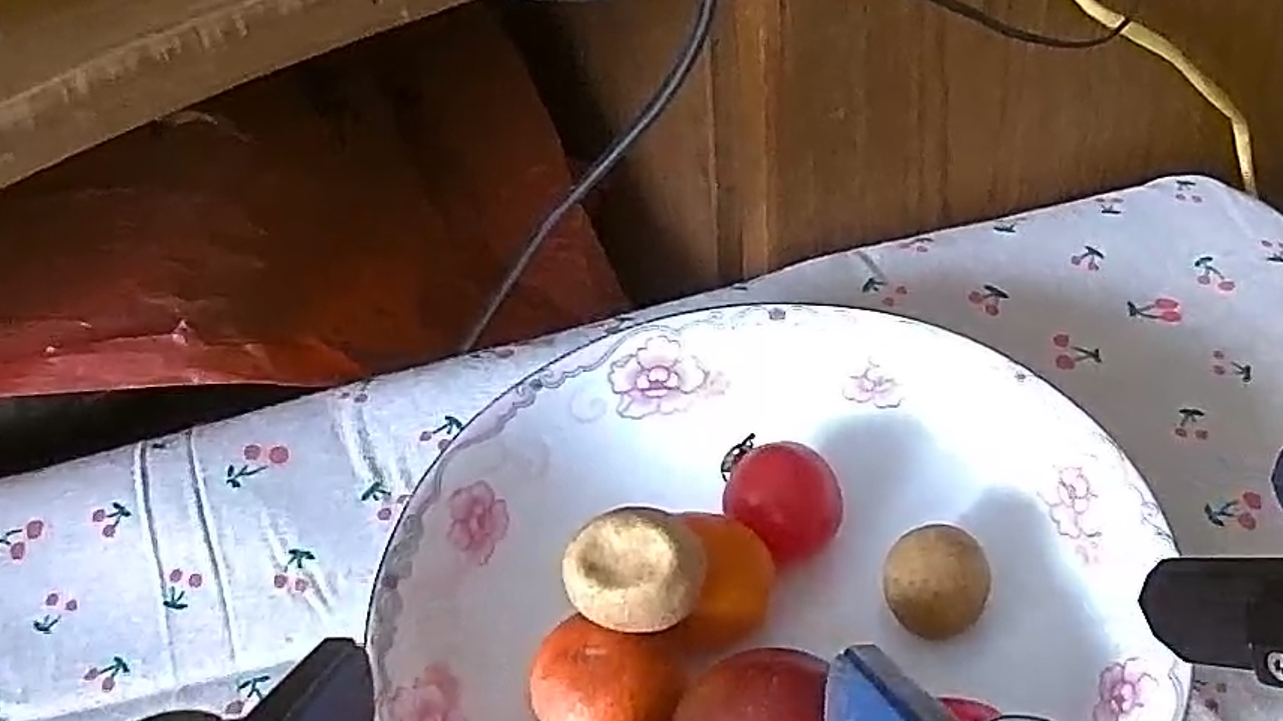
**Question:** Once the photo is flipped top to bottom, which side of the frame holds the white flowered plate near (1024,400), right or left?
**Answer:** Right.

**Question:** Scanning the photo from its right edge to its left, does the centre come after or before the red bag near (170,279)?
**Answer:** Before.

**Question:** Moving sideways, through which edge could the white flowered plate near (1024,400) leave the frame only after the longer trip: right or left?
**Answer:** Left.

